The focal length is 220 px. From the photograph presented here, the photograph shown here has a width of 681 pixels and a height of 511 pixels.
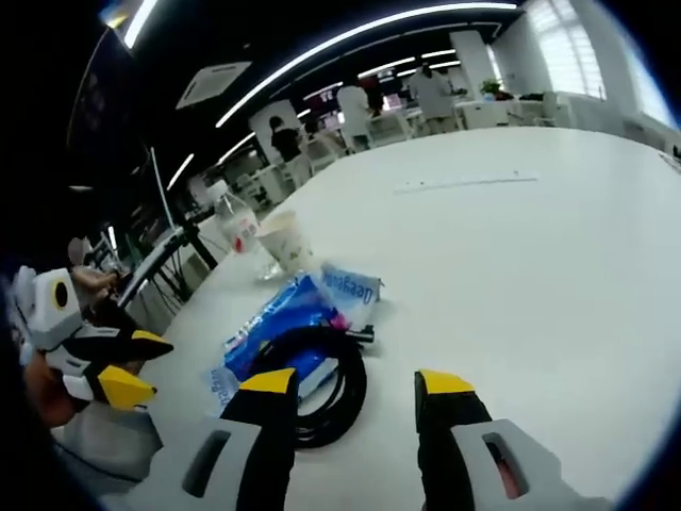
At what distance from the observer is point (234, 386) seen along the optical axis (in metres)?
0.185

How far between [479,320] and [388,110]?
2.583 meters

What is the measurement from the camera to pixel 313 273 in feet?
1.063

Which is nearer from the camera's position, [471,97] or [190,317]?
[190,317]

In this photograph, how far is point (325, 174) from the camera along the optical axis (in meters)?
0.871

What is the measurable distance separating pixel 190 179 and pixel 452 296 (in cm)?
564.1

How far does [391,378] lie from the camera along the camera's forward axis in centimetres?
16.0

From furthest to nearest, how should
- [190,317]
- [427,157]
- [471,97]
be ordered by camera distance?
[471,97]
[427,157]
[190,317]

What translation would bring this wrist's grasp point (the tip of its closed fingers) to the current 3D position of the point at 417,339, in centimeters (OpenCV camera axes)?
(4.5, 0.7, 5.1)

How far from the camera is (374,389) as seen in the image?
0.519 ft

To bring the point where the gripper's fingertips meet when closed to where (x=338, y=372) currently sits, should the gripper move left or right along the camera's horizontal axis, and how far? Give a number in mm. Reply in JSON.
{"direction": "left", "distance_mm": 21}

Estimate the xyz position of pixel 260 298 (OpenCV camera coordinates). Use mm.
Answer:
(-141, 51, 327)

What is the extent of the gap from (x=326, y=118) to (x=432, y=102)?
172.7 centimetres

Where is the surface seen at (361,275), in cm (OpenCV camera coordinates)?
(1.0, 1.0, 22.1)

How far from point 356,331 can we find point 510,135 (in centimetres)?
80.3

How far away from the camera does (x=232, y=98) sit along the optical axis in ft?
10.193

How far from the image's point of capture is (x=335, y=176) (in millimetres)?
761

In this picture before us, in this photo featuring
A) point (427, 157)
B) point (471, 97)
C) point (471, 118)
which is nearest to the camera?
point (427, 157)

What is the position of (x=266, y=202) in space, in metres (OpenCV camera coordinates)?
(-1.691, -1.253, 4.161)

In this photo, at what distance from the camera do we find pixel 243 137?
13.489ft

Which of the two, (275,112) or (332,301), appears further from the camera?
(275,112)

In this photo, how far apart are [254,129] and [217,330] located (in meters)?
5.326

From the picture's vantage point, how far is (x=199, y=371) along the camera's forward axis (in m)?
0.245

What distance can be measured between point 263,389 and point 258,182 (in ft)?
15.041

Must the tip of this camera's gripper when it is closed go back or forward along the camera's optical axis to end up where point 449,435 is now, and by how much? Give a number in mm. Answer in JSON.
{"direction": "back", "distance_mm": 75}

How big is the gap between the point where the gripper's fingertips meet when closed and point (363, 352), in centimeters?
6.5
